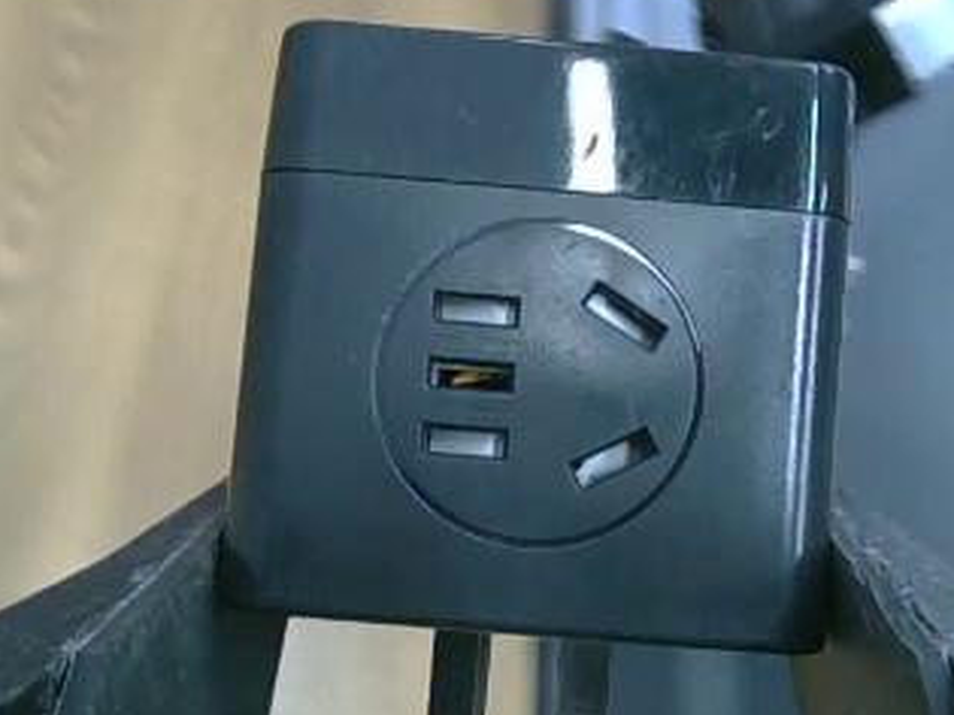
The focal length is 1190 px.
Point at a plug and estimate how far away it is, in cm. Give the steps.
Location: (537, 389)
Edges: (242, 378), (831, 425)
Apparent span = sqrt((831 - 242)**2 + (425 - 378)**2) = 591 px
True span ~ 5.7 cm
Distance from the camera = focal length * true span / apparent span = 1190 * 5.7 / 591 = 11.5 cm
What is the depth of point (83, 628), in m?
0.092
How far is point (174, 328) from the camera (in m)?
0.379
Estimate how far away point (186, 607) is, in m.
0.107
